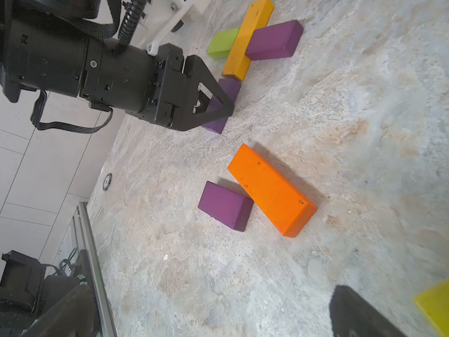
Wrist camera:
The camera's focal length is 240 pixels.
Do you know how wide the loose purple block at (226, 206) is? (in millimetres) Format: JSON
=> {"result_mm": 30}
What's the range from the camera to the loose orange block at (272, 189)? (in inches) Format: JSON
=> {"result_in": 7.7}
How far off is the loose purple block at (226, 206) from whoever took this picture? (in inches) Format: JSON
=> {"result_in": 9.1}
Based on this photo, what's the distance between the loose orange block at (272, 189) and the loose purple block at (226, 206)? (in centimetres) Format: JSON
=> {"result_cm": 5.2}
